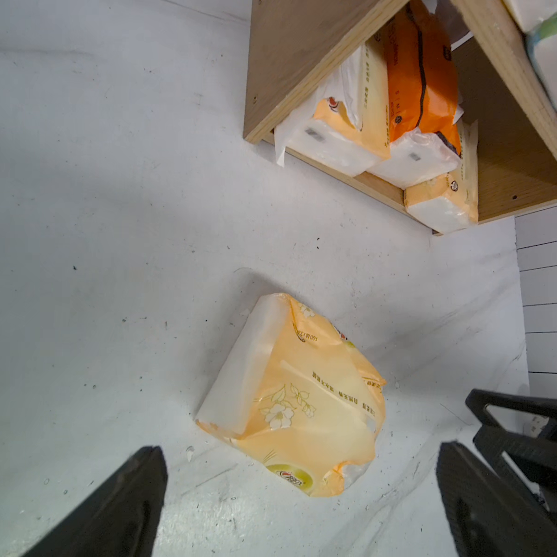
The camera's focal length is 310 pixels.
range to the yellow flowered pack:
18.0 centimetres
